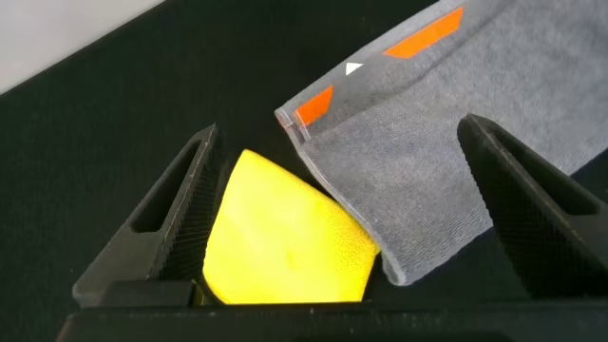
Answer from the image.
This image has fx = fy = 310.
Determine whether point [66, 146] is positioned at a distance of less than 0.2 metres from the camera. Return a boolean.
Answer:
false
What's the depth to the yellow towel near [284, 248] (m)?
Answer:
Close to 0.237 metres.
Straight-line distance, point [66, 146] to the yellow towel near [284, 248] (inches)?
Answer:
Roughly 9.5 inches.
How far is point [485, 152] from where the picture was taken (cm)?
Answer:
10.5 centimetres from the camera.
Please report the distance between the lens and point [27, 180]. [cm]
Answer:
The camera is 29.1 centimetres from point [27, 180].
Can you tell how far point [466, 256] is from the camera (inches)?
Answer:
Close to 10.4 inches.
